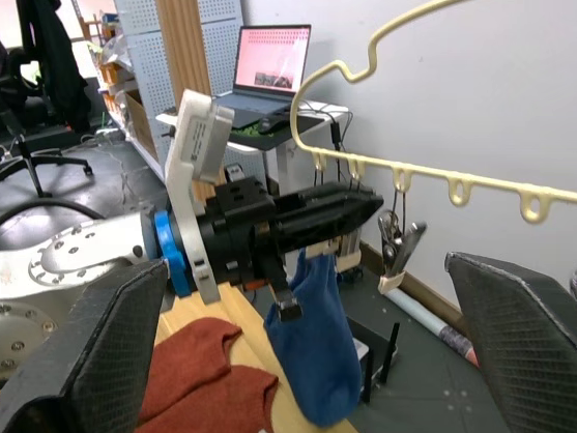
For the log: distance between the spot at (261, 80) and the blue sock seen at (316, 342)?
1.320 m.

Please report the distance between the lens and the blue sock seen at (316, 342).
0.328 m.

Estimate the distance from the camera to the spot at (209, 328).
0.460 m.

